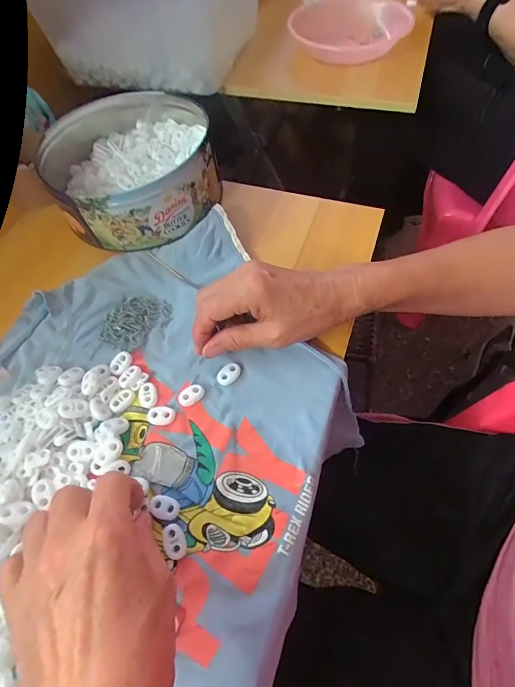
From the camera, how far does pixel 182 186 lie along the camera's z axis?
0.372 metres

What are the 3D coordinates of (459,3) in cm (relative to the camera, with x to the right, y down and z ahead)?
(32.1, -54.0, 58.3)

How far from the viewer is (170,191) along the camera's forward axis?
364mm

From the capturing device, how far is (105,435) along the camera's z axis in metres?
0.288

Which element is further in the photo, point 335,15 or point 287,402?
point 335,15

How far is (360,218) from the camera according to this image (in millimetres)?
429

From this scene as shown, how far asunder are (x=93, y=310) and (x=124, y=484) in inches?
7.55

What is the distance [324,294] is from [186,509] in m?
0.193

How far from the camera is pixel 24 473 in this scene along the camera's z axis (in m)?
0.274

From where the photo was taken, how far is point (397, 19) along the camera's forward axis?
24.32 inches

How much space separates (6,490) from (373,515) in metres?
0.363

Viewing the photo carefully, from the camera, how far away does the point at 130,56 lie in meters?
0.548

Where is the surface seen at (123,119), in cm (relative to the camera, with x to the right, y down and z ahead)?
(-17.8, -29.8, 48.9)

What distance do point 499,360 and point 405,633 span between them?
1.390 feet

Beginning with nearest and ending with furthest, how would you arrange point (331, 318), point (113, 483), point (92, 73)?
point (113, 483) → point (331, 318) → point (92, 73)

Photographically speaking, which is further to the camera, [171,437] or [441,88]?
[441,88]

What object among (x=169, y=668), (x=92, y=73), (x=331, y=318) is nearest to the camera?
(x=169, y=668)

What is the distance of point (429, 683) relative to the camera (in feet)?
0.986

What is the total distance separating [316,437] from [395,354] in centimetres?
64.3

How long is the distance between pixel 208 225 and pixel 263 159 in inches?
21.14

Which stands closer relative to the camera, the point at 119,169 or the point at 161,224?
the point at 161,224

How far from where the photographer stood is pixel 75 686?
0.502 feet

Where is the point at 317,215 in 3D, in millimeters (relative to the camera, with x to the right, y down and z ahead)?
(72, -154, 444)
